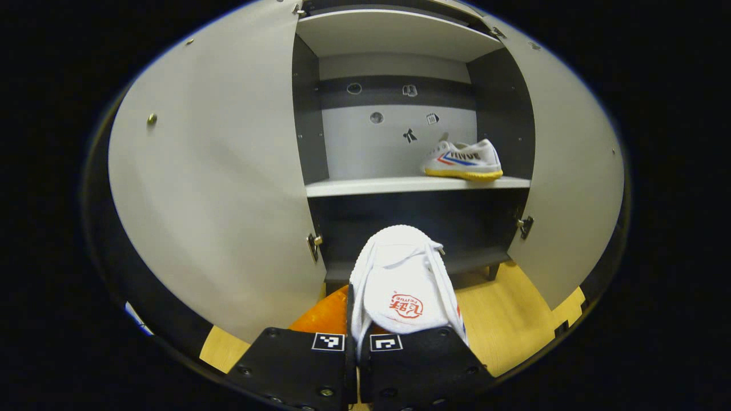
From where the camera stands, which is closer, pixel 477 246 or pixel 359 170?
pixel 477 246

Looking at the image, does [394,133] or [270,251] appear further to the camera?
[394,133]

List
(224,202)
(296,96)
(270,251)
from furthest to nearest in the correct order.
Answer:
(296,96), (270,251), (224,202)

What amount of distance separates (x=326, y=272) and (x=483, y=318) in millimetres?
399

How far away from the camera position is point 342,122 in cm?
43.9

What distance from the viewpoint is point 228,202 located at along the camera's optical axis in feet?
0.428

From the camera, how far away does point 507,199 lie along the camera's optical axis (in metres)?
0.340

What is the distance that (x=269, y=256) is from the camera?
0.629ft

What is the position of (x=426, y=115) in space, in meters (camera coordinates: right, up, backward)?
(0.175, 0.296, -0.430)

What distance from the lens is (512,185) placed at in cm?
25.6

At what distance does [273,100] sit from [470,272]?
0.625 metres

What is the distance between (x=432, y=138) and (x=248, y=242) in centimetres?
50.9

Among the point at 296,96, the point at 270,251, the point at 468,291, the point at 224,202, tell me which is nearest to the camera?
the point at 224,202

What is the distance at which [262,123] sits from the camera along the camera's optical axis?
170 mm

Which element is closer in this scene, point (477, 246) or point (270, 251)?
point (270, 251)

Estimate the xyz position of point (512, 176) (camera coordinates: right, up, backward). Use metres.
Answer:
(0.341, 0.083, -0.314)

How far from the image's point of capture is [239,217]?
146mm

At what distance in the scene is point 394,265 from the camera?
0.428ft

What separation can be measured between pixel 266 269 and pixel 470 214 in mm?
556

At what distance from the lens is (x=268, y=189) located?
0.199m

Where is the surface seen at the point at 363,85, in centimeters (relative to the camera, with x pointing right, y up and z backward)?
(-0.3, 37.4, -39.1)

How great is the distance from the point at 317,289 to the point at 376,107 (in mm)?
518

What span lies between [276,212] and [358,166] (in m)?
0.326
